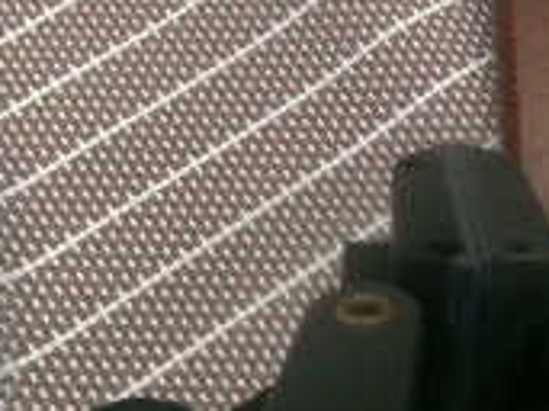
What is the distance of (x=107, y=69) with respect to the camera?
4.87 inches

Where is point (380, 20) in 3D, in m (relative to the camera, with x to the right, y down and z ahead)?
(0.018, -0.031, 0.118)

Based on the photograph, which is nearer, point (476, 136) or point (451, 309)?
point (451, 309)

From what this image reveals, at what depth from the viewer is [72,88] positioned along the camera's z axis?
12.3 centimetres

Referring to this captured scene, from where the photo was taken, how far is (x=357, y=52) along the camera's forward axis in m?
0.12

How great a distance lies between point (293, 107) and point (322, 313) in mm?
48

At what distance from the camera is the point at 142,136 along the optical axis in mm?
119

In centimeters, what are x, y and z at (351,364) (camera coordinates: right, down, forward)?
(0.8, 1.6, 6.8)

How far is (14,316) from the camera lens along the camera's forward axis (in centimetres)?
11.1

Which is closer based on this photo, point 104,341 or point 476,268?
point 476,268

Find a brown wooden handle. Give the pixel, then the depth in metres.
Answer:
(547,65), 0.098 metres

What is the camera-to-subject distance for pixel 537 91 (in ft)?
0.32

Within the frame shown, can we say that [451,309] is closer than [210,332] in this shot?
Yes

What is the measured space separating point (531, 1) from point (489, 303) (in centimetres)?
4.9

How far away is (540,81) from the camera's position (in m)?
0.10

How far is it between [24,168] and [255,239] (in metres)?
0.04

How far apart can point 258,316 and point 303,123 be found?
0.03 metres

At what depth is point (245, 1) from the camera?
0.12m
